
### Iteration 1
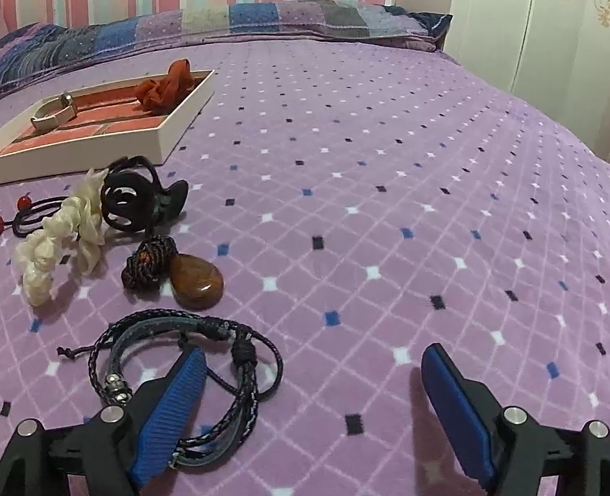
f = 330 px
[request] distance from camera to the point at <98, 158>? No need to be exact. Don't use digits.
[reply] twenty-five centimetres
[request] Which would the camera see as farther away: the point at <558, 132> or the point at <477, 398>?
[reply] the point at <558, 132>
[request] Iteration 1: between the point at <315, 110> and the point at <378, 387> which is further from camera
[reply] the point at <315, 110>
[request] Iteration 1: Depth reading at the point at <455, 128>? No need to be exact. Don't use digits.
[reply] thirty-seven centimetres

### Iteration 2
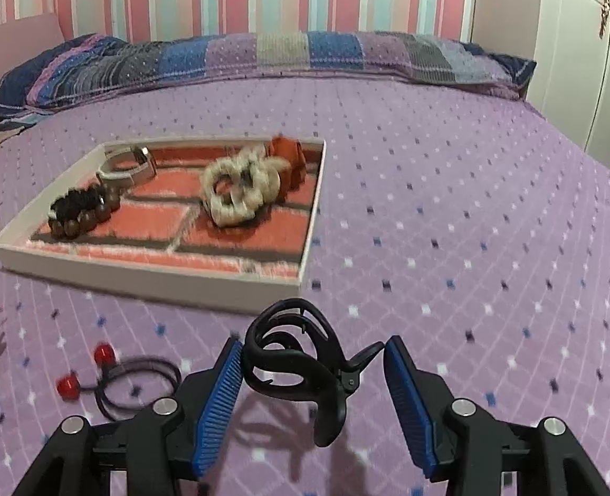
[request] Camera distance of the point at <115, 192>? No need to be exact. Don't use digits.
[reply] thirty-three centimetres
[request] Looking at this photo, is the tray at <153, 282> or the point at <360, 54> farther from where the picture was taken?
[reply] the point at <360, 54>
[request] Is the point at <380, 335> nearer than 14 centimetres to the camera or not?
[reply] no
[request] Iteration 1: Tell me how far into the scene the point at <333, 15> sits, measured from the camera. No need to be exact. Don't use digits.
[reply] ninety-eight centimetres

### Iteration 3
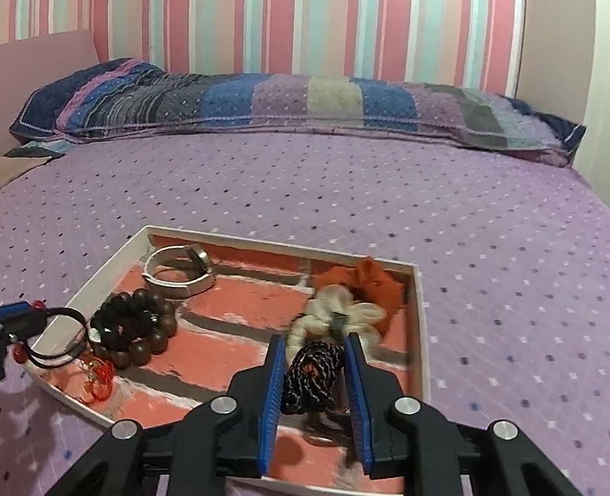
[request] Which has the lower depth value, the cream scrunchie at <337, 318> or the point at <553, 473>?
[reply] the point at <553, 473>
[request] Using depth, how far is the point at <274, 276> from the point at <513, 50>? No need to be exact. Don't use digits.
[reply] one hundred sixty-nine centimetres
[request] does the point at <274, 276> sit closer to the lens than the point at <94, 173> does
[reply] yes
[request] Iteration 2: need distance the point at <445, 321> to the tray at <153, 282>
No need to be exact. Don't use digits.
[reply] twenty-one centimetres
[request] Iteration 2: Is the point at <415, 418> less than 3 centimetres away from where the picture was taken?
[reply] no
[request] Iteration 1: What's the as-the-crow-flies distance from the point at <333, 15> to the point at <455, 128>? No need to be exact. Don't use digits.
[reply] ninety-four centimetres
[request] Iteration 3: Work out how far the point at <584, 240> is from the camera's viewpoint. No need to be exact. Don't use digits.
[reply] forty-six centimetres
